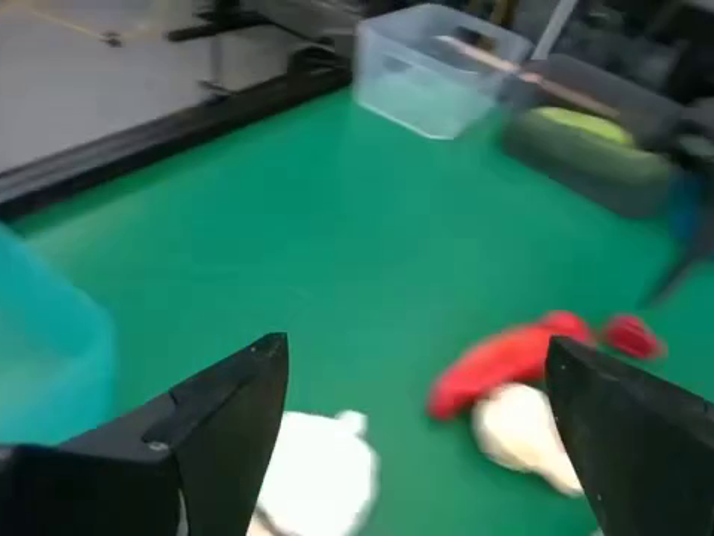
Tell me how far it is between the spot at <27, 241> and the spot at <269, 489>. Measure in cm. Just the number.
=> 24.1
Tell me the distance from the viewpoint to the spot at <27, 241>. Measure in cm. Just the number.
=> 31.9
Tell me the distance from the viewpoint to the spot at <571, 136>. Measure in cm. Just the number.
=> 48.9
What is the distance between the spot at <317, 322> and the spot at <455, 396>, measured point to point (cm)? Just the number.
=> 10.0
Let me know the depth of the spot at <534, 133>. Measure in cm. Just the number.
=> 51.0
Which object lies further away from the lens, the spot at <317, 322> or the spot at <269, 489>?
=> spot at <317, 322>
